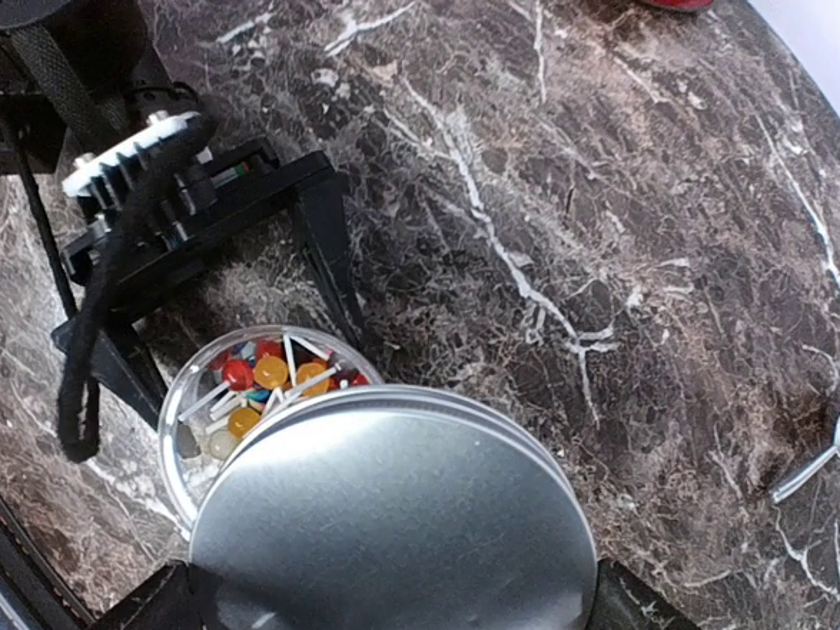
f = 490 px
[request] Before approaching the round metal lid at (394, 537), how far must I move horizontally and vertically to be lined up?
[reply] 0 centimeters right; 2 centimeters up
